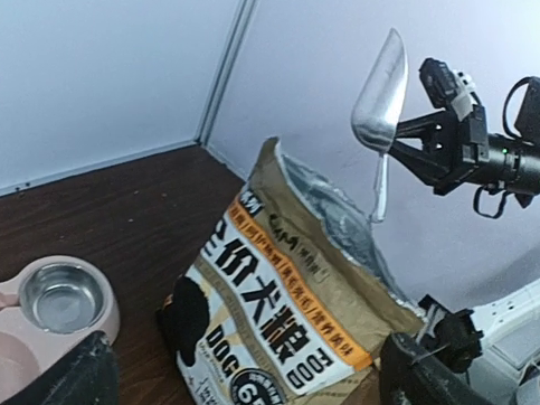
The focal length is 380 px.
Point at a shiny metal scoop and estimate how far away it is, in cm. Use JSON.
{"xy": [381, 100], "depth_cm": 31.0}
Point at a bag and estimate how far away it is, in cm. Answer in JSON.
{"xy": [282, 314], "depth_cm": 31.6}
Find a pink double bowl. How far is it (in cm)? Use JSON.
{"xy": [30, 318], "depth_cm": 39.4}
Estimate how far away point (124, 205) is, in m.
0.701
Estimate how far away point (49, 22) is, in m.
0.541
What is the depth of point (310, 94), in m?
0.829
